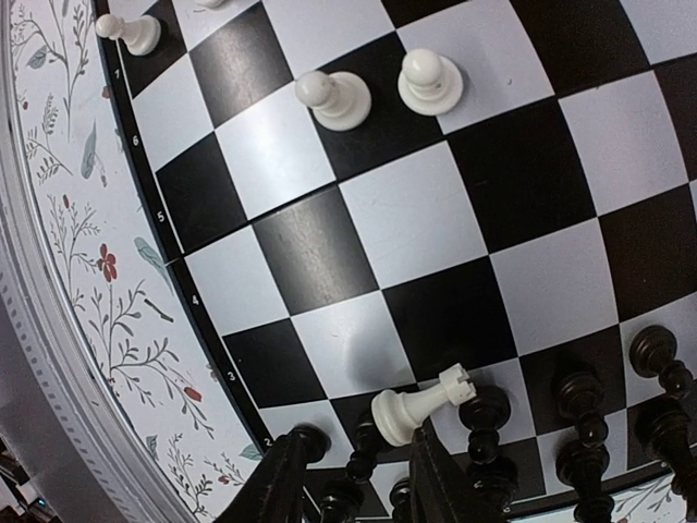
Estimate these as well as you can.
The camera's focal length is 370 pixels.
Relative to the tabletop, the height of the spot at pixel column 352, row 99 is 2.7cm.
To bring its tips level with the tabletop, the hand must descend 4.1cm.
